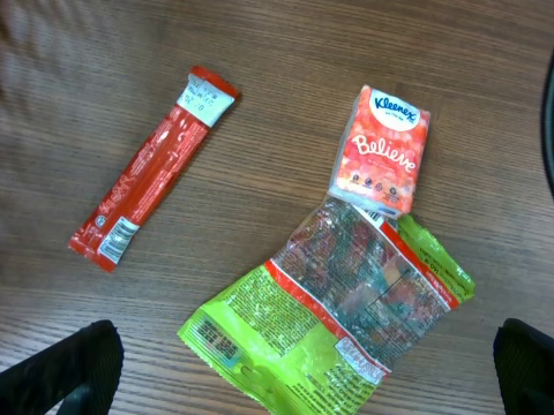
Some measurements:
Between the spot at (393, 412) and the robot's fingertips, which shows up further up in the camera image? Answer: The robot's fingertips
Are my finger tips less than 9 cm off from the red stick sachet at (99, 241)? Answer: Nope
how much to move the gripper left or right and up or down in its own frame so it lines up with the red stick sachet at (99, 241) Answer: Left: 14.2 cm, down: 5.9 cm
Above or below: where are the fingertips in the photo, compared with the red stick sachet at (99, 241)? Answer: Below
